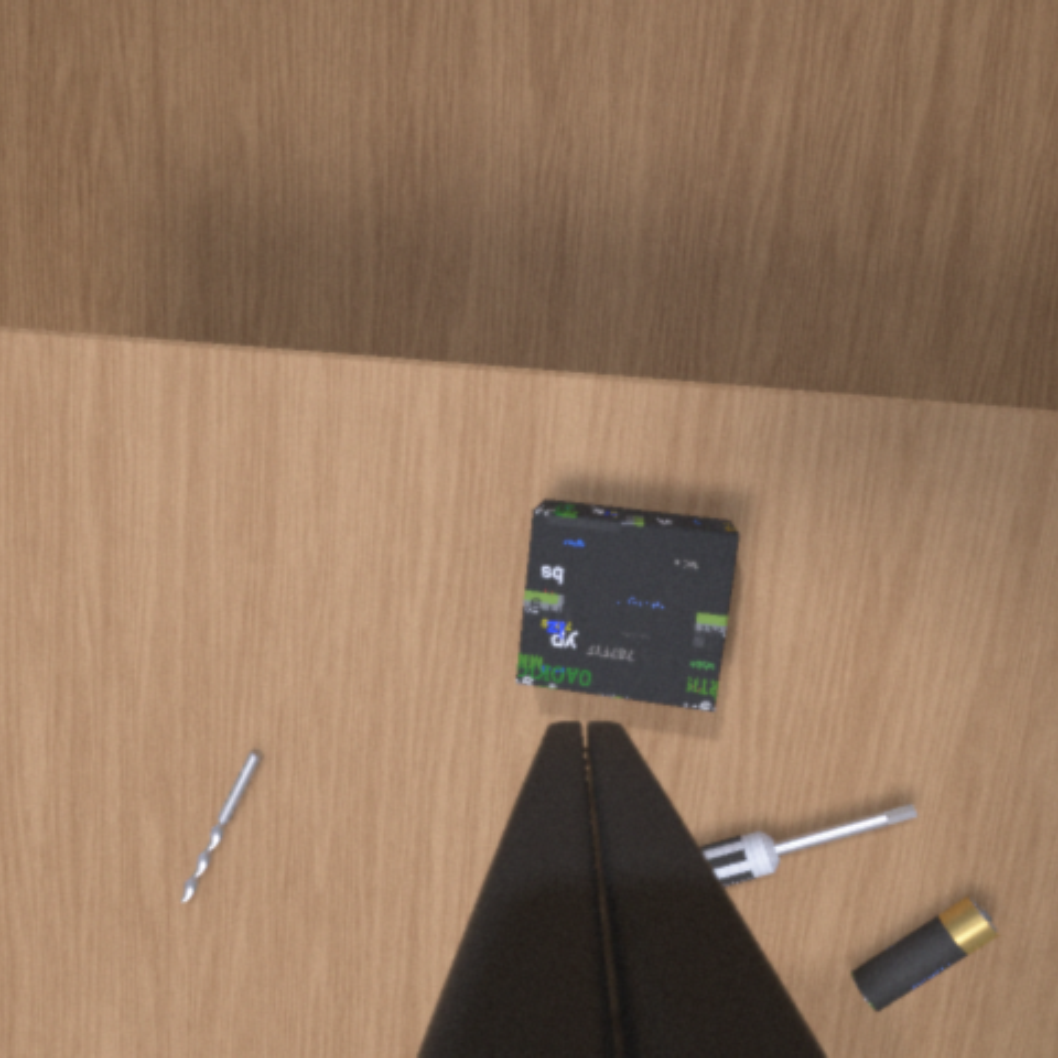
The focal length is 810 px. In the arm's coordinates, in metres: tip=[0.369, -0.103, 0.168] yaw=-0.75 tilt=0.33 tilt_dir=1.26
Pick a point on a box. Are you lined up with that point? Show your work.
Box: at (627, 602)
Spot straight below the gripper: (616, 567)
Error right in the picture ≈ 0.004 m
Error up in the picture ≈ -0.011 m
Picture right, in the arm's axes = (cos(yaw), sin(yaw)) = (cos(-0.75), sin(-0.75)) = (0.732, -0.682)
Picture up, in the arm's axes = (-sin(yaw), cos(yaw)) = (0.682, 0.732)
Move = error right × picture right + error up × picture up = 0.004 × (0.732, -0.682) + (-0.011) × (0.682, 0.732) = (-0.005, -0.011) m
New position = tip + move = (0.369, -0.103) + (-0.005, -0.011) = (0.364, -0.114) m
Length of the move = √((-0.005)² + (-0.011)²) = 0.012 m
Lined up (within 0.02 m)? 0.012 < 0.02, so yes
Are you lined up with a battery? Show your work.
Battery: at (924, 953)
Spot straight below the gripper: (616, 567)
Error right in the picture ≈ 0.107 m
Error up in the picture ≈ -0.135 m
Picture right, in the arm's axes = (cos(yaw), sin(yaw)) = (cos(-0.75), sin(-0.75)) = (0.732, -0.682)
Picture up, in the arm's axes = (-sin(yaw), cos(yaw)) = (0.682, 0.732)
Move = error right × picture right + error up × picture up = 0.107 × (0.732, -0.682) + (-0.135) × (0.682, 0.732) = (-0.014, -0.172) m
New position = tip + move = (0.369, -0.103) + (-0.014, -0.172) = (0.355, -0.275) m
Length of the move = √((-0.014)² + (-0.172)²) = 0.173 m
Lined up (within 0.02 m)? 0.173 ≥ 0.02, so no
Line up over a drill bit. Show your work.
Drill bit: at (223, 818)
Spot straight below the gripper: (616, 567)
Error right in the picture ≈ -0.151 m
Error up in the picture ≈ -0.111 m
Picture right, in the arm's axes = (cos(yaw), sin(yaw)) = (cos(-0.75), sin(-0.75)) = (0.732, -0.682)
Picture up, in the arm's axes = (-sin(yaw), cos(yaw)) = (0.682, 0.732)
Move = error right × picture right + error up × picture up = -0.151 × (0.732, -0.682) + (-0.111) × (0.682, 0.732) = (-0.186, 0.022) m
New position = tip + move = (0.369, -0.103) + (-0.186, 0.022) = (0.183, -0.081) m
Length of the move = √((-0.186)² + 0.022²) = 0.187 m
Lined up to begin with (within 0.02 m)? 0.187 ≥ 0.02, so no
